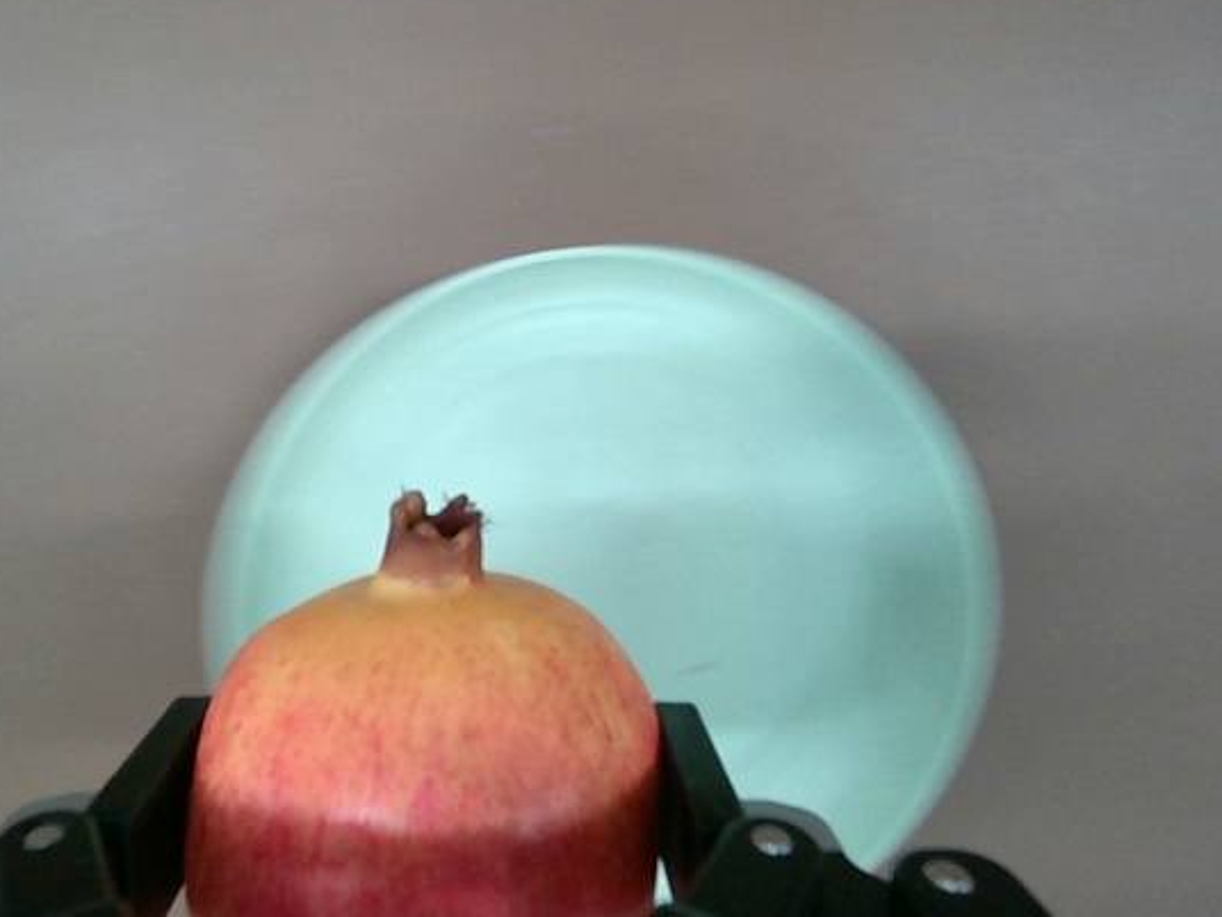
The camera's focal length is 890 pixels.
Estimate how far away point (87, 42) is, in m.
0.264
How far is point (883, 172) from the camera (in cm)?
26.7
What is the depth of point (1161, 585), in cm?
28.6
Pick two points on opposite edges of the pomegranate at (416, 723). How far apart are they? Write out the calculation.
Actual size ≈ 6.6 cm
Opposite edges: (206, 723), (655, 723)
Size in pixels = 655 - 206 = 449 px
